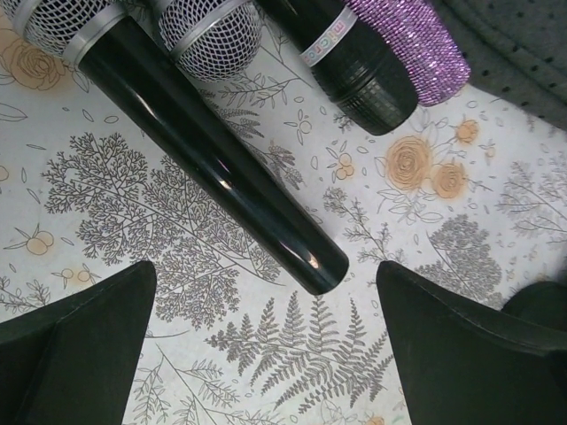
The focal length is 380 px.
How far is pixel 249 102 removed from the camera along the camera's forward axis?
0.766 ft

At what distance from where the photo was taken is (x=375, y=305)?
0.295 metres

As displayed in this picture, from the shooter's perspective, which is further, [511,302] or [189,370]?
[511,302]

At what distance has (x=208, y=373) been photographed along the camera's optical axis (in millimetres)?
261

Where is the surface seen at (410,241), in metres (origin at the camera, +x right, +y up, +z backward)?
(0.097, -0.022, -0.294)

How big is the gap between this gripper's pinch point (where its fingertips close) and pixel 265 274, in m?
0.113

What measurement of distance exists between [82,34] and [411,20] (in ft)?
0.563

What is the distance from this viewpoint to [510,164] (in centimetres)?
31.1

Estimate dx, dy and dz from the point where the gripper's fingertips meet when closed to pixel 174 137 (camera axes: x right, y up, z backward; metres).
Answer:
(-0.048, 0.058, -0.041)

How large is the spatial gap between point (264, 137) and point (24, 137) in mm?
133

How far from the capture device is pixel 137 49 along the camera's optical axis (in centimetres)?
17.4

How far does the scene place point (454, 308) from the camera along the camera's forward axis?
0.309ft

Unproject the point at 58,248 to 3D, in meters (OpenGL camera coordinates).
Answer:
(-0.130, -0.021, -0.214)

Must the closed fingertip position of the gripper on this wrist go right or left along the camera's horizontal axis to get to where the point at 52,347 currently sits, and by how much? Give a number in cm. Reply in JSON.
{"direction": "left", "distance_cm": 4.1}

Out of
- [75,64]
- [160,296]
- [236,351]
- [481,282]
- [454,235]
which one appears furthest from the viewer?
[481,282]

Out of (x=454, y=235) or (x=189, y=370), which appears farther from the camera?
(x=454, y=235)

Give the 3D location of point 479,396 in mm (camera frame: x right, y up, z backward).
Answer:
(41, -38, -79)

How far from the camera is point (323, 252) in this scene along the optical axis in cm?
23.2

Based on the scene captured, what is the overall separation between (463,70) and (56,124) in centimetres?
24.0

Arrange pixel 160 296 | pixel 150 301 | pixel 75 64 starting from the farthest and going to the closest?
pixel 160 296 > pixel 75 64 > pixel 150 301

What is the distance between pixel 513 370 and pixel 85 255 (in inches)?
8.61

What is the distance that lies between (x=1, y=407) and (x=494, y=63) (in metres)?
0.315

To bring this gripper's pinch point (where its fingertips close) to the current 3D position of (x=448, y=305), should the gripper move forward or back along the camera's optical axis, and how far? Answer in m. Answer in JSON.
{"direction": "back", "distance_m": 0.053}

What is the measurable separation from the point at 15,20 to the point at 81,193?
0.090m

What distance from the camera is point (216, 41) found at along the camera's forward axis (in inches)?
6.90

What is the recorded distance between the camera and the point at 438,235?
0.302 metres

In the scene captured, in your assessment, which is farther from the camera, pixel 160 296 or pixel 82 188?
pixel 160 296
